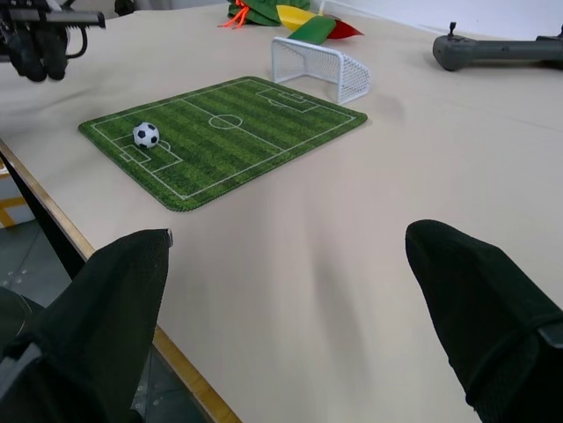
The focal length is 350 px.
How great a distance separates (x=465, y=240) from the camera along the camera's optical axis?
0.260ft

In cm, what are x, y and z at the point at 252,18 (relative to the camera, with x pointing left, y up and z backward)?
(5.0, 41.0, -74.5)

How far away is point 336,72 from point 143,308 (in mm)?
401

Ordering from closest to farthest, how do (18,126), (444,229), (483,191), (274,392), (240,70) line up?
(444,229) → (274,392) → (483,191) → (18,126) → (240,70)

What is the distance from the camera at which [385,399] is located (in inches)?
5.55

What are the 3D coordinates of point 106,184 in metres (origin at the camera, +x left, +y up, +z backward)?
(0.133, 0.019, -0.273)

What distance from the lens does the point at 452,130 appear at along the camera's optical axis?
344 mm

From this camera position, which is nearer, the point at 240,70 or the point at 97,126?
the point at 97,126

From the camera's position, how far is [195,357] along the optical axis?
159 millimetres

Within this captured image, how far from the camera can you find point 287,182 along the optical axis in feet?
0.895

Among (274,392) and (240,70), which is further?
(240,70)

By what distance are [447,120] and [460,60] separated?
0.184 m

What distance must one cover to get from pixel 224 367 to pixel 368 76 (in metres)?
0.367

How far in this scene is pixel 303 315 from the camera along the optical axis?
0.175 metres

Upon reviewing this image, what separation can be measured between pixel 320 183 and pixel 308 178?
1.2 centimetres

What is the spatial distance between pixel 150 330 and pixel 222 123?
29.7cm

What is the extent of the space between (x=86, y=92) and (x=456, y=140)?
43.0 centimetres

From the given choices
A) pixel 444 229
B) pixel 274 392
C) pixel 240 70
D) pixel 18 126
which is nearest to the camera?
pixel 444 229

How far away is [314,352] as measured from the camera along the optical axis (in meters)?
0.159

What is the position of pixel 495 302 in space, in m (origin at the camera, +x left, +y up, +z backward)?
(-0.041, -0.018, -0.064)

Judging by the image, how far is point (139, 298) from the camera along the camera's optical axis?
7.9 centimetres

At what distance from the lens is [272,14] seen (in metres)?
0.733
